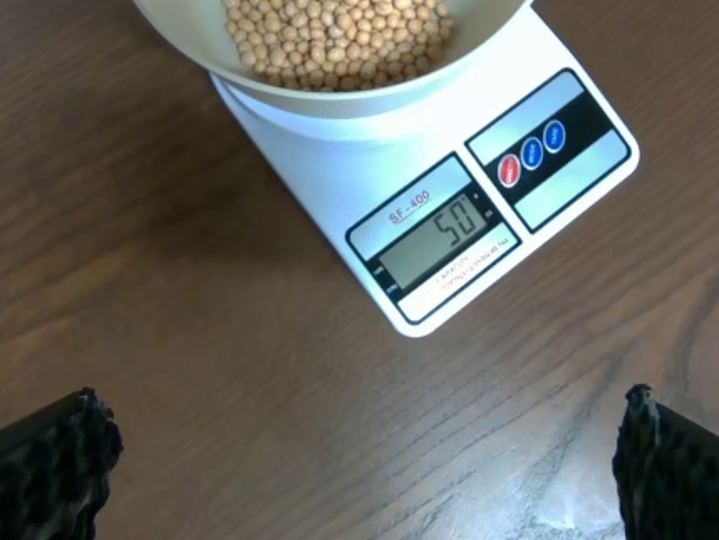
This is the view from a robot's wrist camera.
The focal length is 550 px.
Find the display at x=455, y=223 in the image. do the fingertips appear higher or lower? lower
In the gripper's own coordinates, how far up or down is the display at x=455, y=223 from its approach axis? 3.5 cm down
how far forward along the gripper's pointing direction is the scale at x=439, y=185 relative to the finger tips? 17.4 cm
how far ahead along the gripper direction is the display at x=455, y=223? 16.5 cm
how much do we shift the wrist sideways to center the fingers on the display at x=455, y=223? 4.0 cm right
